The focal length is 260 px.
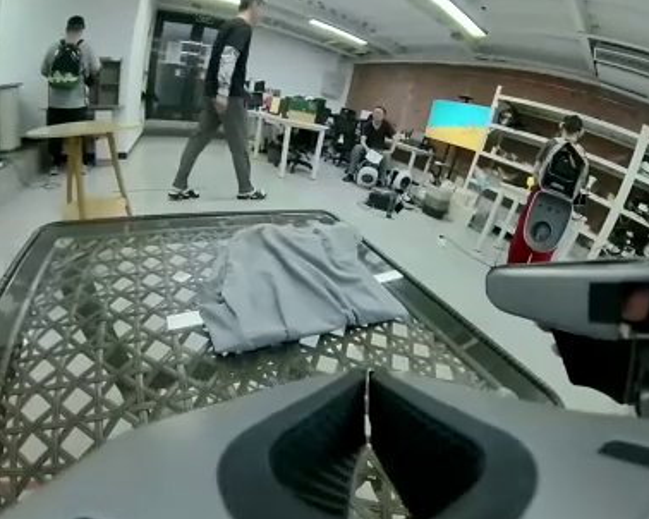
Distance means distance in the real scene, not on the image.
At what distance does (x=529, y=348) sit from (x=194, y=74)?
6.828 metres

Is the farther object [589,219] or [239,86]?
[589,219]

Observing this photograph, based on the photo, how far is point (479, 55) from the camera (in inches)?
124.37

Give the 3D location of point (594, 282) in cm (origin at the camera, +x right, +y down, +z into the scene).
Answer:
(11.9, 1.2, 7.9)

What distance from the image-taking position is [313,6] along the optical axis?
11.272 ft

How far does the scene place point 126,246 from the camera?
1.232ft

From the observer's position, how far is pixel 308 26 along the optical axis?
412.0cm

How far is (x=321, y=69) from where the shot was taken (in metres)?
5.358

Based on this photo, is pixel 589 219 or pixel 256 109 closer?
pixel 589 219

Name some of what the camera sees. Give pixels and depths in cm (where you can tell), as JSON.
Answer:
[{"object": "wooden table", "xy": [79, 145]}, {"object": "pants", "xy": [291, 284], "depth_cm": 34.3}]

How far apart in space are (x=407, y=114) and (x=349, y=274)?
5.343m

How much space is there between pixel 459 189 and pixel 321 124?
2.198 metres

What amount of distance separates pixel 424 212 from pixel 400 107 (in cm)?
291.1

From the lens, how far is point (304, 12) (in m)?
3.469

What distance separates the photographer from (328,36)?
4511mm

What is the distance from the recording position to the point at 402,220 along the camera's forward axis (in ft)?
9.166

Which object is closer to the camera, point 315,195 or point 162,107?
point 315,195

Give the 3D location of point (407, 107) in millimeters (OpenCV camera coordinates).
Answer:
(1619, -3070, 4540)
